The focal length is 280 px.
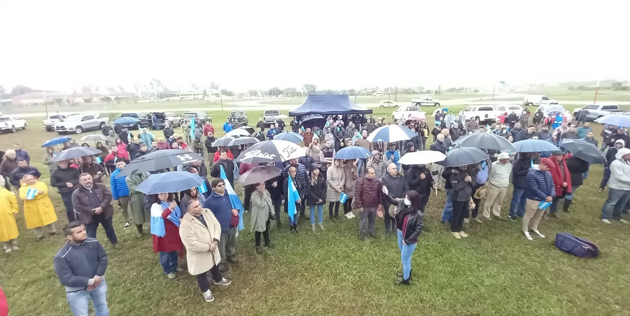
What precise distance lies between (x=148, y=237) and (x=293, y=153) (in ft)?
11.8

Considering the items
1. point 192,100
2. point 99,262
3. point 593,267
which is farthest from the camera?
point 192,100

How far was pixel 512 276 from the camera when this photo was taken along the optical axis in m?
4.60

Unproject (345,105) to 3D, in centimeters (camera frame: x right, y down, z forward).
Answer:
(186, -325, 1742)

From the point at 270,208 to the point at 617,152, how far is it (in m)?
8.66

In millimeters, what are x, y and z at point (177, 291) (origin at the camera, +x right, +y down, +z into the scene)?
(-2159, 2089, 4418)

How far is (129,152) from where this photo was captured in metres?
9.70

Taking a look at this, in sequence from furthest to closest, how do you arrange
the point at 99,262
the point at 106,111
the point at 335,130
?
the point at 106,111, the point at 335,130, the point at 99,262

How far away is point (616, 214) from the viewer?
21.0 ft

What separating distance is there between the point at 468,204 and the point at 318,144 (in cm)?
410

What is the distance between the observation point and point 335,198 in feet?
20.2

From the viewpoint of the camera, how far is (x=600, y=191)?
26.2 feet

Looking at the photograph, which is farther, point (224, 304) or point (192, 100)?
point (192, 100)

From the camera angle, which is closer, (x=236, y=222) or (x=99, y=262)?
(x=99, y=262)

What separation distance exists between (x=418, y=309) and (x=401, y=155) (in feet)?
18.2

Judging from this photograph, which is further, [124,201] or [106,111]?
[106,111]

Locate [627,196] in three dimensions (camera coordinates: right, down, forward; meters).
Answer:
(6.66, 0.82, 6.00)

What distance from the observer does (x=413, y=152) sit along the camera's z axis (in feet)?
18.8

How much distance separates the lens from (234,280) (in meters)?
4.62

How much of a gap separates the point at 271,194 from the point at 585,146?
7.04m

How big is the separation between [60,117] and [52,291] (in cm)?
2564

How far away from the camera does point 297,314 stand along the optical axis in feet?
13.0

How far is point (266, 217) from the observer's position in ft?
16.8
